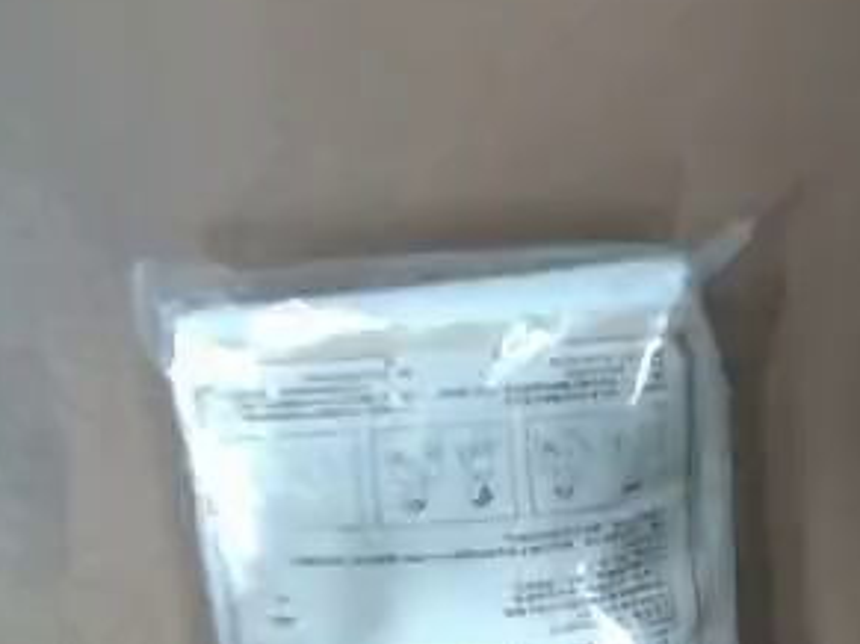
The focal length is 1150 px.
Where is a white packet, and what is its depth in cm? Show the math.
Pixel: (462, 462)
Edge pixels: (212, 602), (731, 565)
Apparent span = √((731 − 212)² + (602 − 565)²) = 520 px
True span ≈ 7.3 cm
Distance from the camera = focal length × true span / apparent span = 1150 × 7.3 / 520 = 16.1 cm
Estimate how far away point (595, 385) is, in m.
0.150
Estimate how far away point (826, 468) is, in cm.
17.4
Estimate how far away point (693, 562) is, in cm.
15.5
